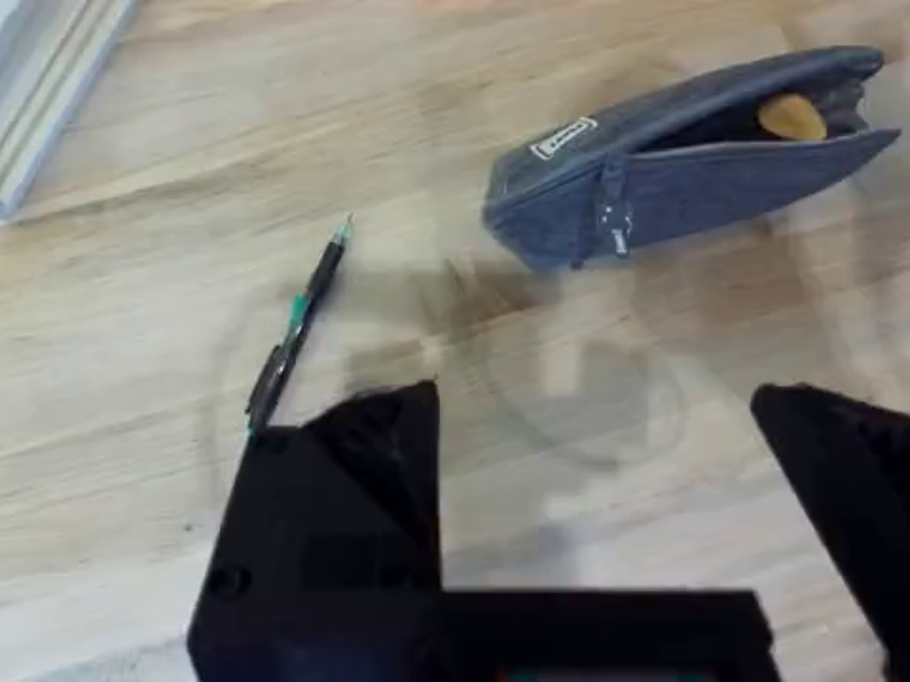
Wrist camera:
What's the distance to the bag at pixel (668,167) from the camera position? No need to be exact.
36 cm
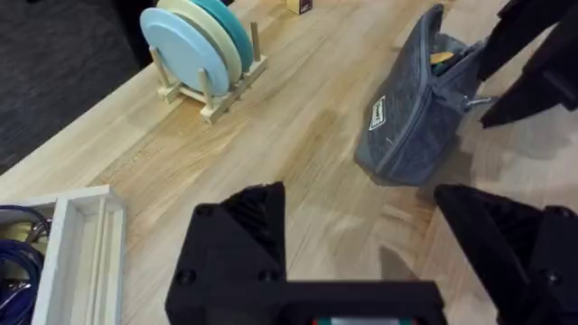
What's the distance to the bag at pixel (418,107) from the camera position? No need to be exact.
30 cm
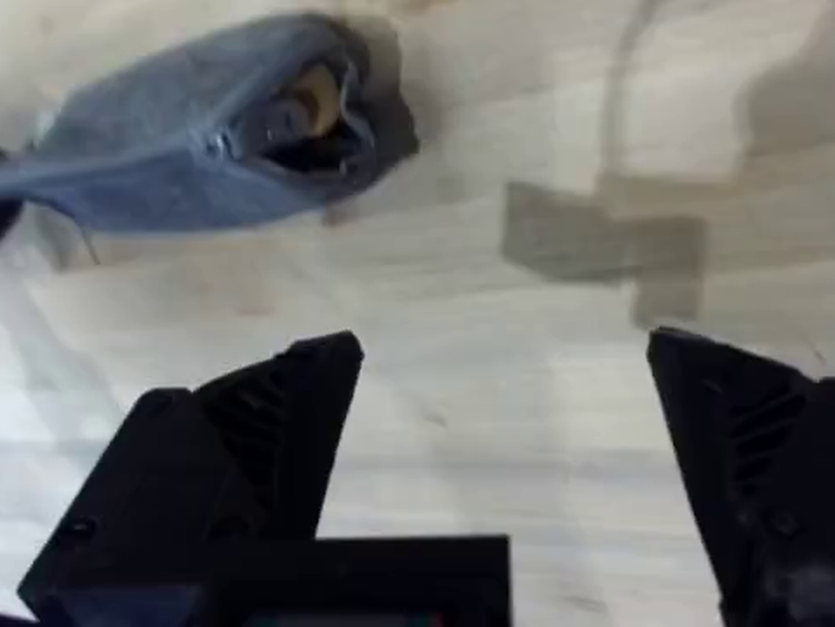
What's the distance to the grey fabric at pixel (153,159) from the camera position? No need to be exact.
27 cm
